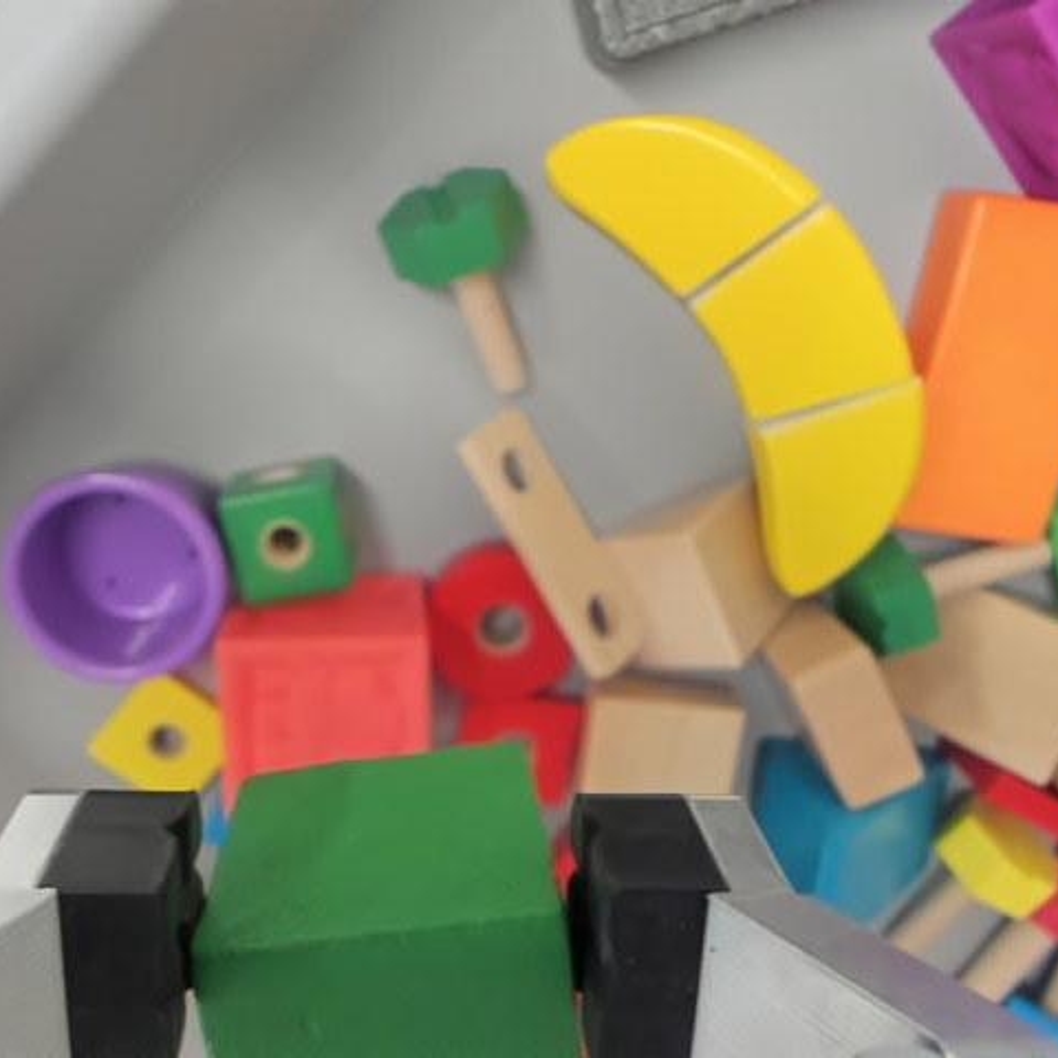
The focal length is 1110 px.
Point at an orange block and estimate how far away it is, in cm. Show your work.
Position in the image: (1015, 298)
Edge pixels: (955, 535), (1039, 201)
Apparent size = sqrt((1039 - 955)^2 + (535 - 201)^2) = 344 px
Real size: about 9.0 cm
Depth = focal length * real size / apparent size = 1110 * 9.0 / 344 = 29.0 cm
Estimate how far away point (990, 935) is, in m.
0.376
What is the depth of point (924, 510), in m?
0.314
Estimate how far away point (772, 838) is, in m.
0.336
